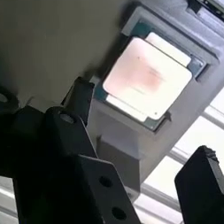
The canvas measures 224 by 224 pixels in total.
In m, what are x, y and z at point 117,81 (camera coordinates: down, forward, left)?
(-0.017, 0.206, -0.003)

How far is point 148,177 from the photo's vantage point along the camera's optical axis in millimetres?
263

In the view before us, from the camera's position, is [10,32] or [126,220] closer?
[126,220]

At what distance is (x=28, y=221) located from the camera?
92mm

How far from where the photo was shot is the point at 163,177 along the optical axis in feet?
0.862

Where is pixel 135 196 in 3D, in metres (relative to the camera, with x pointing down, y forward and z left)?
(0.052, 0.213, -0.015)

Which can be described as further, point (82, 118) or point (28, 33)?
point (28, 33)

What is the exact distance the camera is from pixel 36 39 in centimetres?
21.1

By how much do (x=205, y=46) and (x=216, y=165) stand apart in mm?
91

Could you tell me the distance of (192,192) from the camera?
0.451 ft

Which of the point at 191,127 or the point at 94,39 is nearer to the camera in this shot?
the point at 94,39

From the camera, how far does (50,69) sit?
219 millimetres

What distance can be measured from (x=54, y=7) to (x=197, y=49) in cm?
8.4

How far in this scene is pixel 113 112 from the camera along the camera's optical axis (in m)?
0.218

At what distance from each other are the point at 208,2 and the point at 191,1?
0.022 m

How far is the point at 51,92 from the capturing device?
0.226 m

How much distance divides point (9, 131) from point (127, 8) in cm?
12.5
